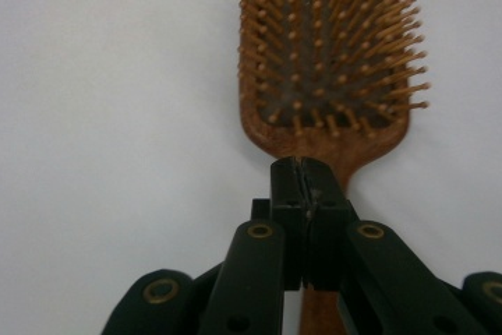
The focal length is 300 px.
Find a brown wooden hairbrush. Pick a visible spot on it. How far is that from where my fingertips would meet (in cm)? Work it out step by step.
Where the fingertips would meet: at (291, 184), depth ≈ 11.2 cm
Brown wooden hairbrush: at (325, 52), depth ≈ 12.2 cm
Ahead = object depth − fingertip depth = 12.2 − 11.2 = 1.0 cm
Right of the fingertips ≈ 1.5 cm
Down from the fingertips ≈ -5.3 cm
Distance = √(ahead² + right² + down²) = √(1.0² + 1.5² + (-5.3)²) = 5.6 cm
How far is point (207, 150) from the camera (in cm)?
14.9
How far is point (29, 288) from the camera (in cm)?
13.4
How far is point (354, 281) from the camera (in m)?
0.070
